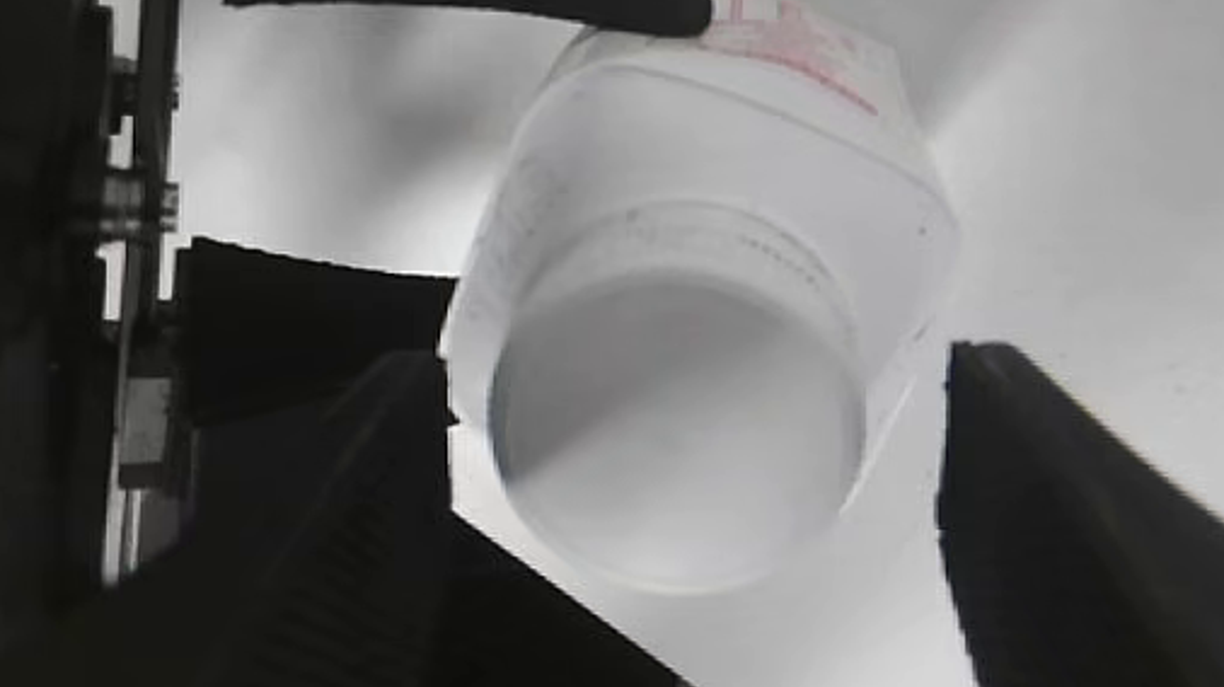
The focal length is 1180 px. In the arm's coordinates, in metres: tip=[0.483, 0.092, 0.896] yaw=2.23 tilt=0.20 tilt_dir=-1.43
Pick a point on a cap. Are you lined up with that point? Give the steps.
Cap: at (668, 426)
Spot straight below the gripper: (698, 437)
Gap right in the image ≈ -0.003 m
Gap up in the image ≈ 0.003 m
Image right, in the arm's axes = (cos(yaw), sin(yaw)) = (cos(2.23), sin(2.23)) = (-0.612, 0.790)
Image up, in the arm's axes = (-sin(yaw), cos(yaw)) = (-0.790, -0.612)
Move = gap right × image right + gap up × image up = -0.003 × (-0.612, 0.790) + 0.003 × (-0.790, -0.612) = (-0.001, -0.004) m
Target = tip + move = (0.483, 0.092) + (-0.001, -0.004) = (0.482, 0.088) m
Distance to move = √((-0.001)² + (-0.004)²) = 0.004 m
Lined up (within 0.02 m)? 0.004 < 0.02, so yes
